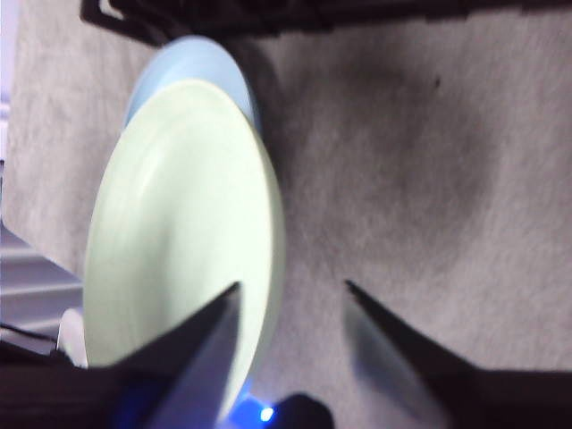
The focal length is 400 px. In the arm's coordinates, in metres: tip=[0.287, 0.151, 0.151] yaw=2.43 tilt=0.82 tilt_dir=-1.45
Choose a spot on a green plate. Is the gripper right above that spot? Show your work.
Green plate: at (188, 221)
Where the gripper would land: (438, 284)
Error right in the picture ≈ -0.140 m
Error up in the picture ≈ 0.039 m
Picture right, in the arm's axes = (cos(yaw), sin(yaw)) = (cos(2.43), sin(2.43)) = (-0.757, 0.653)
Picture up, in the arm's axes = (-sin(yaw), cos(yaw)) = (-0.653, -0.757)
Move = error right * picture right + error up * picture up = -0.140 * (-0.757, 0.653) + 0.039 * (-0.653, -0.757) = (0.081, -0.121) m
New position = tip + move = (0.287, 0.151) + (0.081, -0.121) = (0.368, 0.030) m
Length of the move = sqrt(0.081^2 + (-0.121)^2) = 0.146 m
Lined up (within 0.02 m)? 0.146 >= 0.02, so no
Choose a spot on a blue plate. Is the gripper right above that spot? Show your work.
Blue plate: at (195, 57)
Where the gripper would land: (438, 284)
Error right in the picture ≈ -0.201 m
Error up in the picture ≈ 0.198 m
Picture right, in the arm's axes = (cos(yaw), sin(yaw)) = (cos(2.43), sin(2.43)) = (-0.757, 0.653)
Picture up, in the arm's axes = (-sin(yaw), cos(yaw)) = (-0.653, -0.757)
Move = error right * picture right + error up * picture up = -0.201 * (-0.757, 0.653) + 0.198 * (-0.653, -0.757) = (0.023, -0.281) m
New position = tip + move = (0.287, 0.151) + (0.023, -0.281) = (0.310, -0.130) m
Length of the move = sqrt(0.023^2 + (-0.281)^2) = 0.282 m
Lined up (within 0.02 m)? 0.282 >= 0.02, so no
